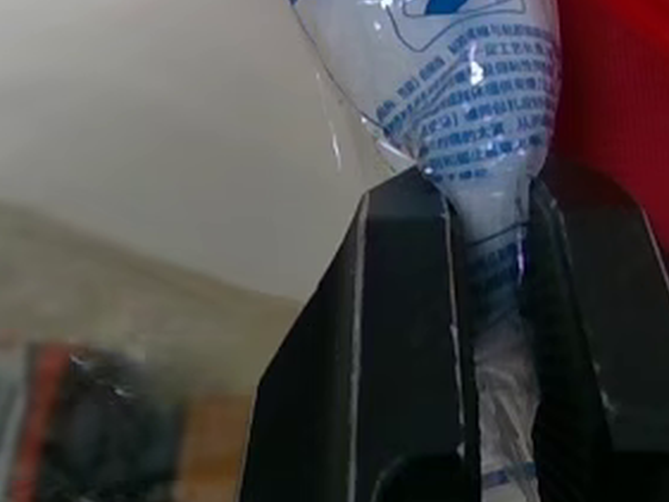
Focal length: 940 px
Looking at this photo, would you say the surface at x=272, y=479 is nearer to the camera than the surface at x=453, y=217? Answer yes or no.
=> Yes
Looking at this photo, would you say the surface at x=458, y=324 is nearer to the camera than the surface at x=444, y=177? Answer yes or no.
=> Yes
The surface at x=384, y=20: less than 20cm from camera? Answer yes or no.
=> Yes
